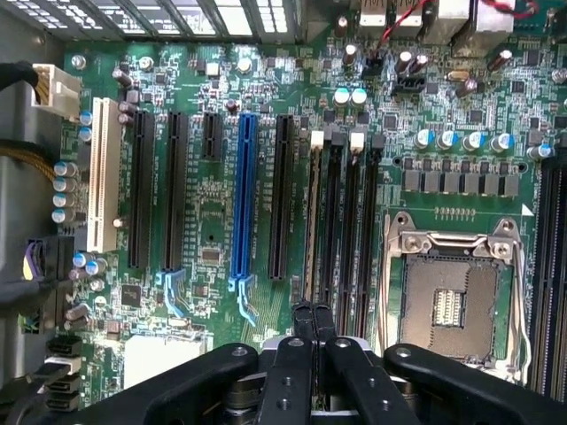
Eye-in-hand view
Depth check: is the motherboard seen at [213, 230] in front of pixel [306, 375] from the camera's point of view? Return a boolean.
false
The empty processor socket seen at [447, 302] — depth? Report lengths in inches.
Maybe 7.5 in.
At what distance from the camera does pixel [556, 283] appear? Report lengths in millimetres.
That's 184 mm.
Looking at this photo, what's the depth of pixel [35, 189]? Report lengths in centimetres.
I'd say 19.6 cm.
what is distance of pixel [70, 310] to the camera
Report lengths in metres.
Approximately 0.198 m.
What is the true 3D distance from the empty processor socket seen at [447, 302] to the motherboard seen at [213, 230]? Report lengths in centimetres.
My estimate is 13.6 cm.
